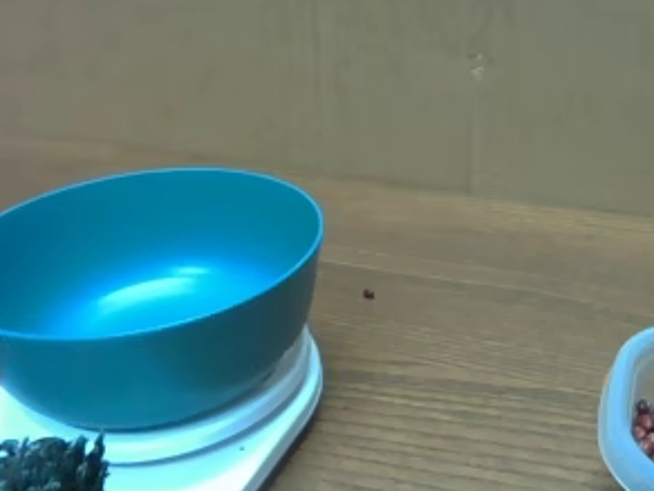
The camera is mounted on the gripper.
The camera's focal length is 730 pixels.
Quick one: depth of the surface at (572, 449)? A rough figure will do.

35 centimeters.

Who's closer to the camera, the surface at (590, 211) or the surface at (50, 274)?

The surface at (50, 274).

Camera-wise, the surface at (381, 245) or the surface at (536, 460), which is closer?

The surface at (536, 460).

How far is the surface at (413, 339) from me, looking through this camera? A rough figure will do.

45 centimeters.

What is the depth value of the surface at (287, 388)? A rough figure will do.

36 centimeters.

